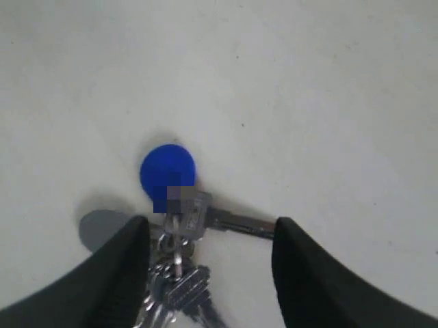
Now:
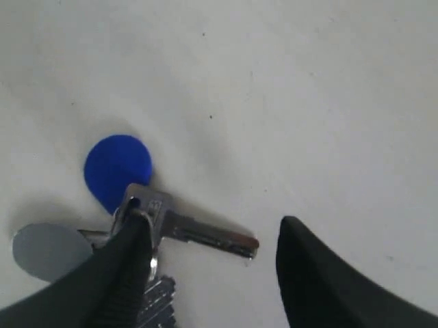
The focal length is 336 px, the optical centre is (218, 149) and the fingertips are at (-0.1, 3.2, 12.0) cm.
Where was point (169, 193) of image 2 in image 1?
[209, 192]
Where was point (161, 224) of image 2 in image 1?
[204, 218]
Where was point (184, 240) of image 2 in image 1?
[223, 230]
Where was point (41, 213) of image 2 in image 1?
[102, 202]
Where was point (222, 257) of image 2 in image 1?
[254, 243]
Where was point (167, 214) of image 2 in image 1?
[208, 209]
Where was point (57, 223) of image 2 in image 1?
[115, 210]
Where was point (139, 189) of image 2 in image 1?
[184, 191]
